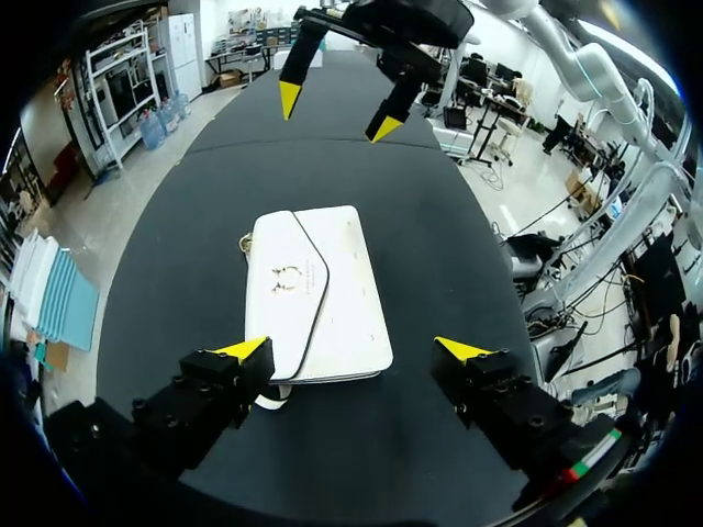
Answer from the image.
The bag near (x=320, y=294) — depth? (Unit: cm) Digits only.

21.4

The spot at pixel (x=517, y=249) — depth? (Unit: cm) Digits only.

93.2

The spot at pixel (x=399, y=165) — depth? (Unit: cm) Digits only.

45.1

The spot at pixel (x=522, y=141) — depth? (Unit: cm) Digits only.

290.6

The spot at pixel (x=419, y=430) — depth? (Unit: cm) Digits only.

20.1

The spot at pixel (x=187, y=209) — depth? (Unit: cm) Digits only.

34.0

